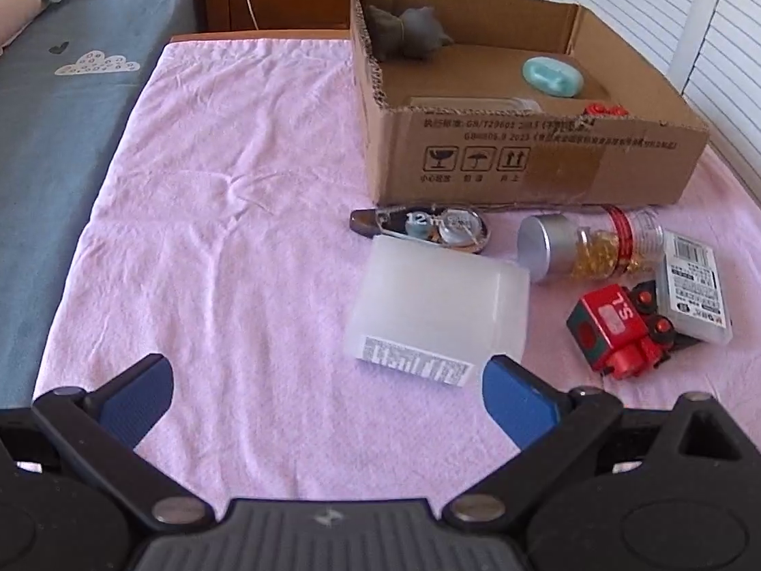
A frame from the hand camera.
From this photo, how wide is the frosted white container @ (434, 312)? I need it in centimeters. 7.9 centimetres
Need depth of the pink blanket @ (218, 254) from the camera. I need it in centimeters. 30.2 centimetres
